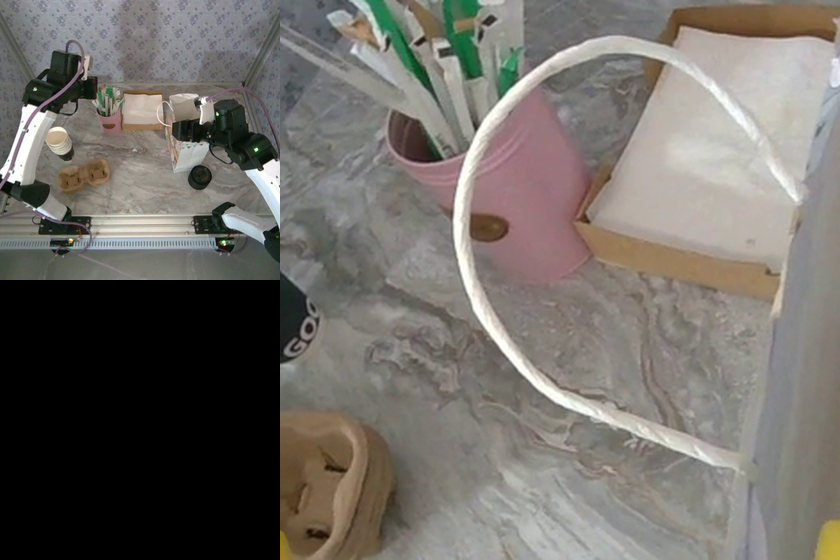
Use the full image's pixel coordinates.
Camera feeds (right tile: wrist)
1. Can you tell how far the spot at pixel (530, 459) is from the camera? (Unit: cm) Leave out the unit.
48.0
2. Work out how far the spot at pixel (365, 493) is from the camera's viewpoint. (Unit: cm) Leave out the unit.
44.2
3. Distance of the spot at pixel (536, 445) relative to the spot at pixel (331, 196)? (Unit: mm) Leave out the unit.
367
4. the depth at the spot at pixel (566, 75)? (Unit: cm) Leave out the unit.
65.8
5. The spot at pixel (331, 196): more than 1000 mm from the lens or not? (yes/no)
No
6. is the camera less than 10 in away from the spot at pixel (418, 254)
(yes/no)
No
